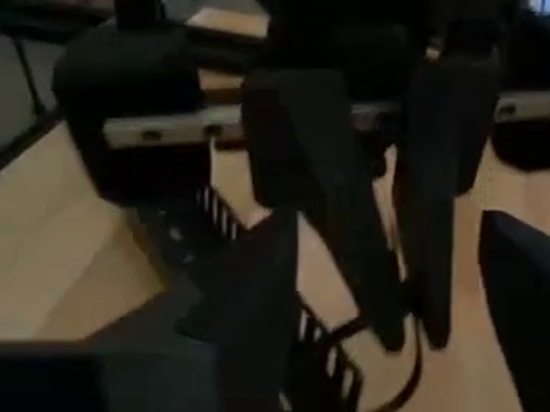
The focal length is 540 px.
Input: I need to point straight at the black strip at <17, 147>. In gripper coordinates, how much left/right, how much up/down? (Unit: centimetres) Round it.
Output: 28 cm to the left / 11 cm down.
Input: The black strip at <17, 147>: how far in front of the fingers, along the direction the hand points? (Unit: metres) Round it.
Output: About 0.32 m.
